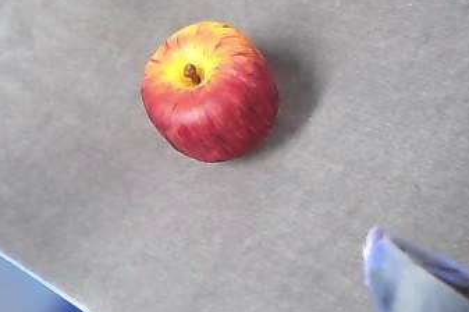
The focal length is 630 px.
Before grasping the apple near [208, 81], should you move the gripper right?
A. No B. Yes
B
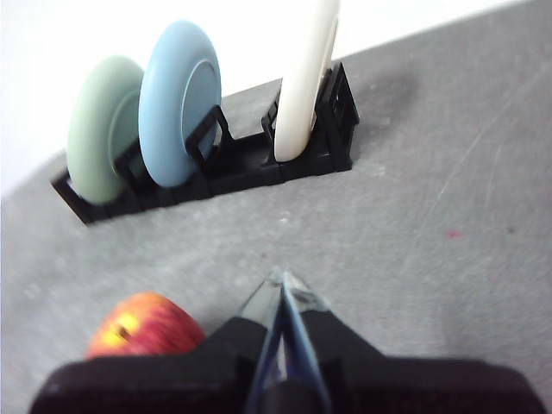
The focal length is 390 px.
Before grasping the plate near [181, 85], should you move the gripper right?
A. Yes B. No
B
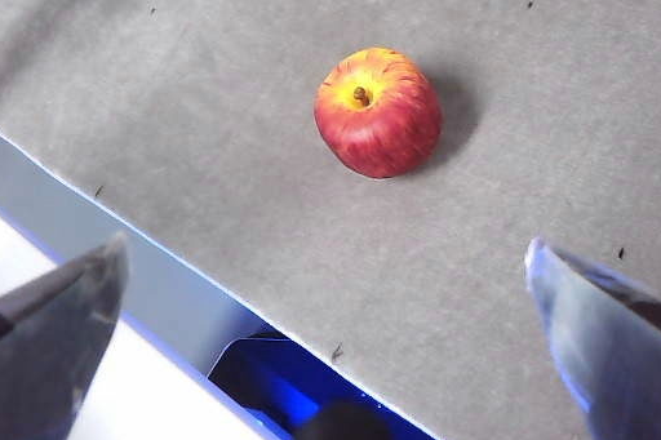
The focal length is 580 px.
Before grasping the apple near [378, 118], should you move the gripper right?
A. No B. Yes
B
